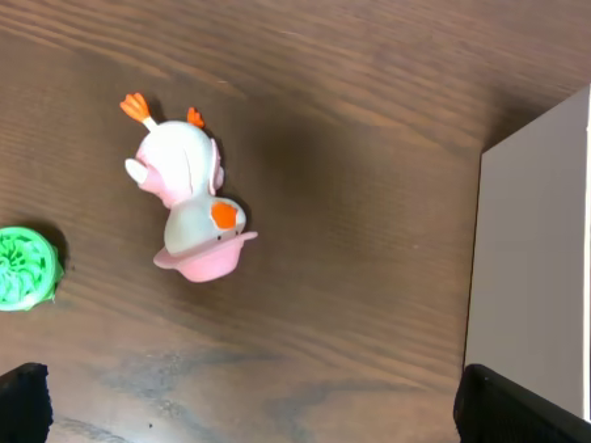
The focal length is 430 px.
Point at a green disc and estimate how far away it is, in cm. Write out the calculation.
Pixel: (16, 268)
Endpoints: (0, 228), (26, 309)
Size in pixels = sqrt((26 - 0)^2 + (309 - 228)^2) = 85 px
Actual size ≈ 5.3 cm
Depth = focal length * actual size / size in pixels = 430 * 5.3 / 85 = 26.8 cm
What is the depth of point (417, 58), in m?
0.353
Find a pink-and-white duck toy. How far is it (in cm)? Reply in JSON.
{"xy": [189, 216], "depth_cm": 25.3}
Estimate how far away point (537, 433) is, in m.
0.066
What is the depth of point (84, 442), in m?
0.266
